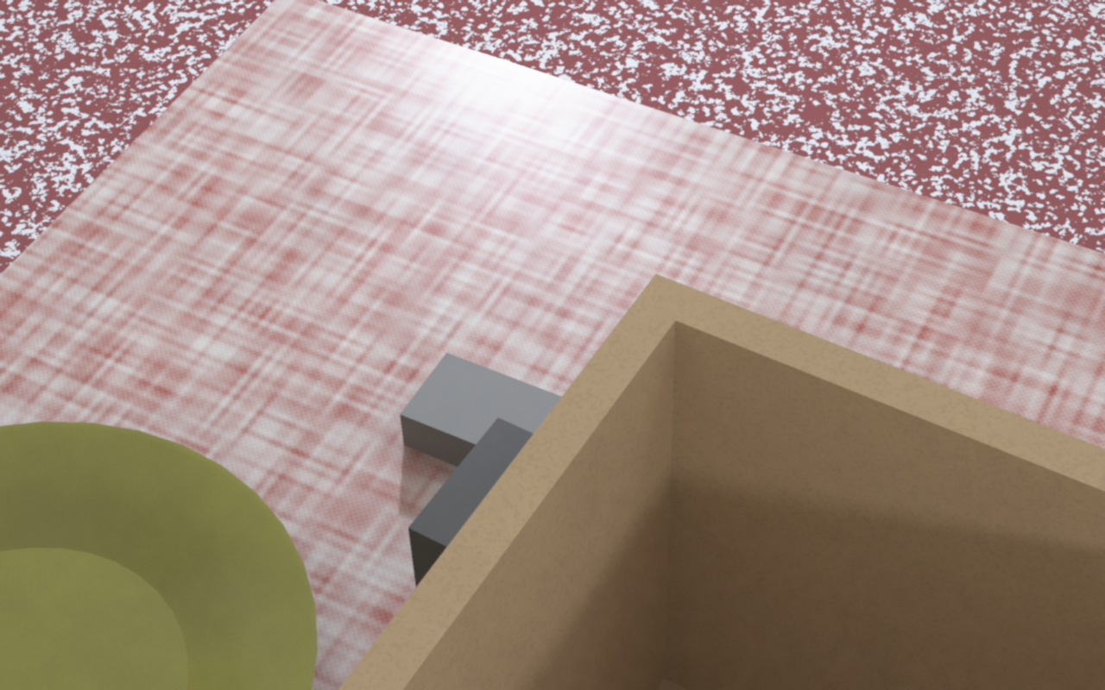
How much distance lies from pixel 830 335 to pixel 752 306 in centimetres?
3.2

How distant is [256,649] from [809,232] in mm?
280

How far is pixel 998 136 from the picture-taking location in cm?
201.4

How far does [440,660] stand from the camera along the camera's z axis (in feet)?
1.448

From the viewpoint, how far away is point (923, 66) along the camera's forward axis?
209.3 cm

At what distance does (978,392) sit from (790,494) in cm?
20.4

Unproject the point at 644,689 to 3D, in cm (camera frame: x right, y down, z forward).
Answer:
(2.9, 10.7, 60.7)

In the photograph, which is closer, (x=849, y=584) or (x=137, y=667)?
(x=849, y=584)

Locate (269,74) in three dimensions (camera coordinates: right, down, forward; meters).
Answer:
(-0.122, -0.116, 0.839)

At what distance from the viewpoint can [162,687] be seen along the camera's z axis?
0.625 meters

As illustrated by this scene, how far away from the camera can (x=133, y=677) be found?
0.628 meters

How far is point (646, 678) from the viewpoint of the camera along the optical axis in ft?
1.983

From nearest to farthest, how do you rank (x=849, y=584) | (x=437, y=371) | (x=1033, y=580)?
(x=1033, y=580)
(x=849, y=584)
(x=437, y=371)

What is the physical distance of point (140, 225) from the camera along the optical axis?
777 millimetres

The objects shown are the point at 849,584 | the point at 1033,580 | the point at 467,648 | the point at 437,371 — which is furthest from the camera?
the point at 437,371

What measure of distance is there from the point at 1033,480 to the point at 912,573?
0.198 ft

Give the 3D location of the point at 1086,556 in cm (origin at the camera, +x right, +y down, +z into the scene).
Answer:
(13.1, 5.2, 47.9)

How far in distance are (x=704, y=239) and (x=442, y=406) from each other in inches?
5.53

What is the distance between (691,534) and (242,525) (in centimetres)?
17.0

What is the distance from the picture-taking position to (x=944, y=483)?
48.8 cm

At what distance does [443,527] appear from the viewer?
605mm

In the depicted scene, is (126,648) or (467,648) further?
(126,648)

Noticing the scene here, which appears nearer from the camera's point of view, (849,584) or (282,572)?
(849,584)
